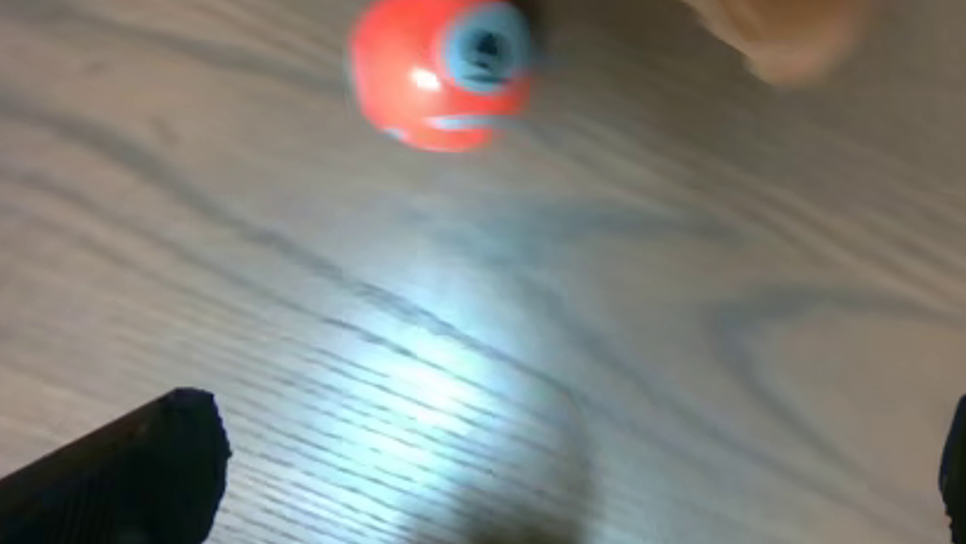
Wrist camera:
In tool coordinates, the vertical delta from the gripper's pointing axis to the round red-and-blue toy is 0.002 m up.
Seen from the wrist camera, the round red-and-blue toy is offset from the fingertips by 0.042 m left.
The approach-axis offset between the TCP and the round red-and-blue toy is 0.156 m.
